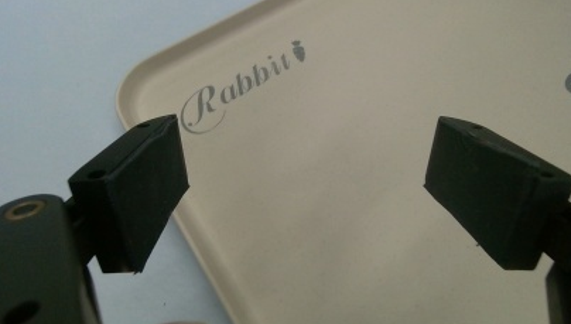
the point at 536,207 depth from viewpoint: 6.6 centimetres.
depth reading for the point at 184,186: 10.4 centimetres.
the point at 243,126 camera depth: 19.6 centimetres.
